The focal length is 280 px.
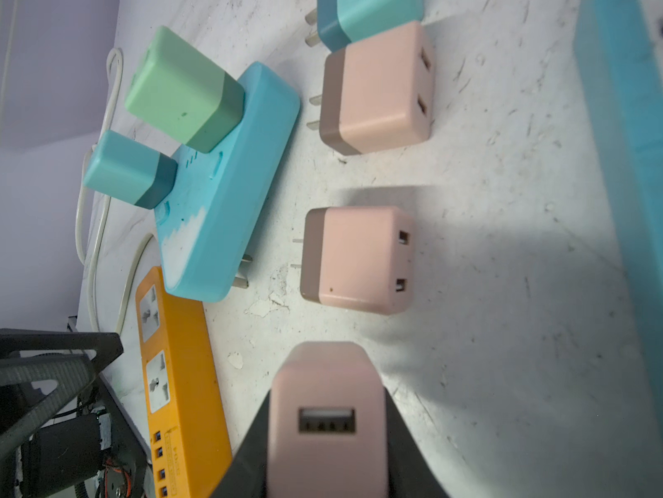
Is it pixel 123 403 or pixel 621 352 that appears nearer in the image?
pixel 621 352

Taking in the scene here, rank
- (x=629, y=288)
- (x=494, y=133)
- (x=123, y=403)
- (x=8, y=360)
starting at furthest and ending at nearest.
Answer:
(x=123, y=403), (x=8, y=360), (x=494, y=133), (x=629, y=288)

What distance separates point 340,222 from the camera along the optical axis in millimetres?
118

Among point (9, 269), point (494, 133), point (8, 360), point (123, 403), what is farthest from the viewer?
point (9, 269)

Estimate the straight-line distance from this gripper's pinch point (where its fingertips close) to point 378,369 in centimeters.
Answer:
4.5

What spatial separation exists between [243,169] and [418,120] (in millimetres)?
97

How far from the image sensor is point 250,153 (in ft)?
0.514

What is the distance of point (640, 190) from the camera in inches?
2.54

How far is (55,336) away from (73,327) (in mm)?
449

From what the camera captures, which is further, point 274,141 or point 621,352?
point 274,141

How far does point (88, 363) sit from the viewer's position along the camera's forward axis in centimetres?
15.8

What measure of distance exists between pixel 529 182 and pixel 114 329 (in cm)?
43.8

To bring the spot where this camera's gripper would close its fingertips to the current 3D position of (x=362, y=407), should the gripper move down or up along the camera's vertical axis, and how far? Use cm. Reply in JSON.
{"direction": "up", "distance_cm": 1.7}

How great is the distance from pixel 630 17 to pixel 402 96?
0.060 metres

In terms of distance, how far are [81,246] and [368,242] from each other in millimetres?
574

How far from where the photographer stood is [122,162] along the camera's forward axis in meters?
0.175

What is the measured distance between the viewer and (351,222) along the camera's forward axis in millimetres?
115

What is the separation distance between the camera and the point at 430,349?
4.68 inches

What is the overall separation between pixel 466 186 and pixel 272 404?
0.335ft

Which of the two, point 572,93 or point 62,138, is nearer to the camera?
point 572,93

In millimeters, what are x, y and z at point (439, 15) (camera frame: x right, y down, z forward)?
(49, -99, 126)

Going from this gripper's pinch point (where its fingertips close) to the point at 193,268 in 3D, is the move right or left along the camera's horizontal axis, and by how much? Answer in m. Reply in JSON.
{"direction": "left", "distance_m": 0.073}

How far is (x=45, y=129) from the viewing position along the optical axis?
1.530 ft

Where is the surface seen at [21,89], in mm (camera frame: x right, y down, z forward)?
(-504, -242, 436)

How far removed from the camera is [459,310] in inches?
4.46

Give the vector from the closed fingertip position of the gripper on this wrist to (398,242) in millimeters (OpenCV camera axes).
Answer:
(29, -50, 14)

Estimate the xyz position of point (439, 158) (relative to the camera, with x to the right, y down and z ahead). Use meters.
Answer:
(0.047, -0.037, 0.122)
